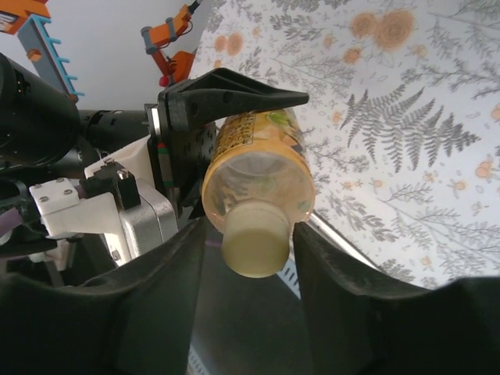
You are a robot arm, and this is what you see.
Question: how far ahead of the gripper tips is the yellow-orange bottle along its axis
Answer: 2.9 centimetres

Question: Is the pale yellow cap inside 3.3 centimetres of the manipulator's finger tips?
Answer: yes

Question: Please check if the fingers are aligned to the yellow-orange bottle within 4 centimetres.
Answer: yes

